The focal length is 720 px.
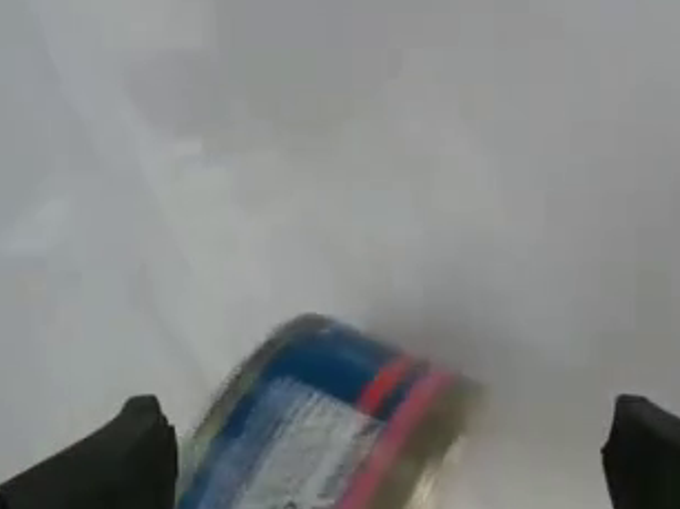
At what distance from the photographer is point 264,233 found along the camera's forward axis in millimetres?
218

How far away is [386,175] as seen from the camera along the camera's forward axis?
0.214 meters

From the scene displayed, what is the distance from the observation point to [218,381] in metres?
0.216

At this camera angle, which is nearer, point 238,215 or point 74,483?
point 74,483

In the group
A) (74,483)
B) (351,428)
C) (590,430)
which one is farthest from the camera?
(590,430)

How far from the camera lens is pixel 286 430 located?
13.4 cm

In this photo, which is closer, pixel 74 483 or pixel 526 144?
pixel 74 483

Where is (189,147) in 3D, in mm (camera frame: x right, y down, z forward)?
(-47, -33, 225)

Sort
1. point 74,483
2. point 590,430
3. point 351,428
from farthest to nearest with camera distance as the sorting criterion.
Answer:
1. point 590,430
2. point 351,428
3. point 74,483

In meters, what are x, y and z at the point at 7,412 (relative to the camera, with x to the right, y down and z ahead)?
(-0.108, 0.051, 0.226)

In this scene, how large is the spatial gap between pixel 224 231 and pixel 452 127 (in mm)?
75

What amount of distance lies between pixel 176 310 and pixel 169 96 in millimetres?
67

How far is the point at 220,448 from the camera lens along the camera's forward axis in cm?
13.4

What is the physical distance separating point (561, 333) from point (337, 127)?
88 millimetres

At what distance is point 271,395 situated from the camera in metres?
0.138

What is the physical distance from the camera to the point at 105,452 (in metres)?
0.082

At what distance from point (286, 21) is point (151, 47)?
44 millimetres

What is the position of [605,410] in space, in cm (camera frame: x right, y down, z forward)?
(7.4, 4.4, 19.9)

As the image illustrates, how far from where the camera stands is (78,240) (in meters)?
0.228

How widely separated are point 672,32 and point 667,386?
0.098 m

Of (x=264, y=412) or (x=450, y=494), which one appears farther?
(x=450, y=494)

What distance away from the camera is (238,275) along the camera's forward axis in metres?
0.218

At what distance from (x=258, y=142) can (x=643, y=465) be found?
157mm
